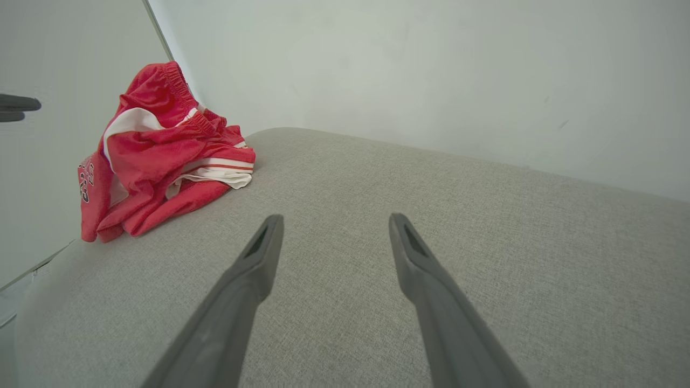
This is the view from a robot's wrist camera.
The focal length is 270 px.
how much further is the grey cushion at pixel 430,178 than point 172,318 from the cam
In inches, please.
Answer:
3.5 in
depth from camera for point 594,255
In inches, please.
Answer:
7.5 in
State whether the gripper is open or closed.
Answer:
open
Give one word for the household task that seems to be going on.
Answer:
laundry
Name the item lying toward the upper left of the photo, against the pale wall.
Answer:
crumpled red and white clothing
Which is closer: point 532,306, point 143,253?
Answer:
Point 532,306
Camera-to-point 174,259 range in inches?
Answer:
10.2 in
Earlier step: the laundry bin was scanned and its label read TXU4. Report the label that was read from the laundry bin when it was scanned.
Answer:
TXU4
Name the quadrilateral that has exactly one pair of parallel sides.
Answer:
trapezoid (trapezium)
